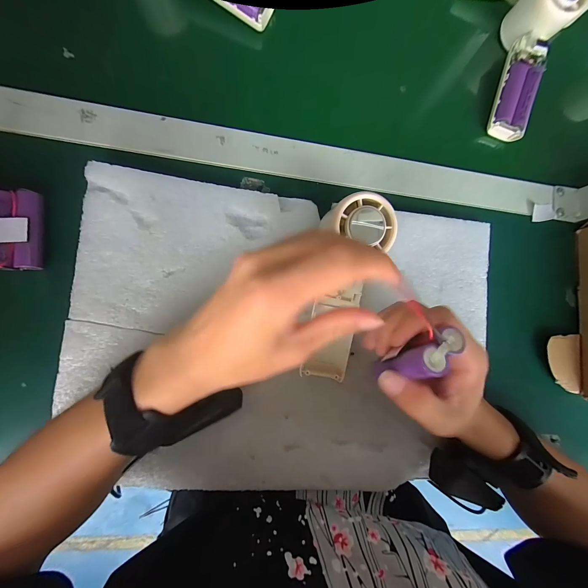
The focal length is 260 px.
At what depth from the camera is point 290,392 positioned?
0.252 m

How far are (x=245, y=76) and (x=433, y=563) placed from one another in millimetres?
789

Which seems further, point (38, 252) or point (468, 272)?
point (468, 272)

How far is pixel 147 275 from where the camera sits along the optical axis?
0.236 m

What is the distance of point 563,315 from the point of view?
29.6cm

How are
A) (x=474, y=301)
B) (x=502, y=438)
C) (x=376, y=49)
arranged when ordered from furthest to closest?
1. (x=376, y=49)
2. (x=474, y=301)
3. (x=502, y=438)

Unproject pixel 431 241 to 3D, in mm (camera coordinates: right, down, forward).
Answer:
(145, -56, 274)

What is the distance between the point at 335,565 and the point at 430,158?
2.017 feet

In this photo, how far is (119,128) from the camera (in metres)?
0.250

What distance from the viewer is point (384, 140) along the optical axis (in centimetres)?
56.1

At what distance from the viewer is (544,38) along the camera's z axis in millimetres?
289

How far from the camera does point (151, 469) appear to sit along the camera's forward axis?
0.749 feet

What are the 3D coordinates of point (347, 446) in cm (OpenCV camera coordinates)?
(5.2, 14.9, 25.2)

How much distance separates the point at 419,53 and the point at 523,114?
1.020 feet

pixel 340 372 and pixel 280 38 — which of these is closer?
pixel 340 372

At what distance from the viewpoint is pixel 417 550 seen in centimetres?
20.1

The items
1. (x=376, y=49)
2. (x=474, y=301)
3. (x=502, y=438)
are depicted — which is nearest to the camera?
(x=502, y=438)

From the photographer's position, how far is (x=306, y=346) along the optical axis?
14.5cm

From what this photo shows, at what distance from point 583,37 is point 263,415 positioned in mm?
658

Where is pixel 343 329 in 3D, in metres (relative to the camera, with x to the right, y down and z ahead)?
(0.029, 0.020, 0.149)

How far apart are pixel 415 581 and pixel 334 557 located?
0.208 ft

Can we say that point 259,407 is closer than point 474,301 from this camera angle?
Yes

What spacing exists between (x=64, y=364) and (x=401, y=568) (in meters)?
0.315
